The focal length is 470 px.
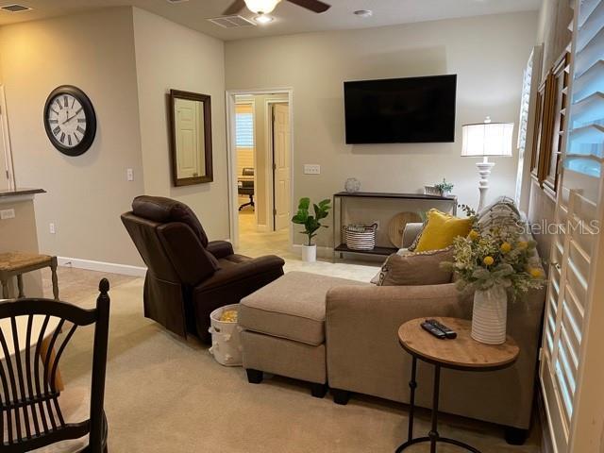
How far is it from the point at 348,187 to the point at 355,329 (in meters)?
3.33

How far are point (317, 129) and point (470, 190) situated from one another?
1939 millimetres

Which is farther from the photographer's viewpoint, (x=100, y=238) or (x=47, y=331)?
(x=100, y=238)

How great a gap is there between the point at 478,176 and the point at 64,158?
15.1 ft

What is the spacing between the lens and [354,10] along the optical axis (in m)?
4.64

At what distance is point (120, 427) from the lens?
2346 millimetres

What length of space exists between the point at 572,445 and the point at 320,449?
1233 mm

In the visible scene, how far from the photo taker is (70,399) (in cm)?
167

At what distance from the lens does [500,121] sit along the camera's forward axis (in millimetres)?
4914

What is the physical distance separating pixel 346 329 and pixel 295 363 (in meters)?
0.41

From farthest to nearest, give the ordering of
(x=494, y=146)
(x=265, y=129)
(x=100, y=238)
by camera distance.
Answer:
(x=265, y=129), (x=100, y=238), (x=494, y=146)

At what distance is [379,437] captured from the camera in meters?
2.26

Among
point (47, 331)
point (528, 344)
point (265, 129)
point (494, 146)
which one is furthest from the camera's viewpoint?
point (265, 129)

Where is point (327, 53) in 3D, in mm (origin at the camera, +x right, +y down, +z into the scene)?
(308, -2056, 5523)

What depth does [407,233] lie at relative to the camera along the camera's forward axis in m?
4.30

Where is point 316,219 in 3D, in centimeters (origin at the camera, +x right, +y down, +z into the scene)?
(17, -8, 552)

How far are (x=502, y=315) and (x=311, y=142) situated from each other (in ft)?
13.8

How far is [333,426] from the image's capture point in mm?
2354

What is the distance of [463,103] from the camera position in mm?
5020

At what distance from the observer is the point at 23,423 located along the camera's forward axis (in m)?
1.54

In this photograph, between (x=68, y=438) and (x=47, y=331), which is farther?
(x=47, y=331)

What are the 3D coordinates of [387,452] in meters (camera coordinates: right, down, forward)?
(0.40, 1.05, 2.15)
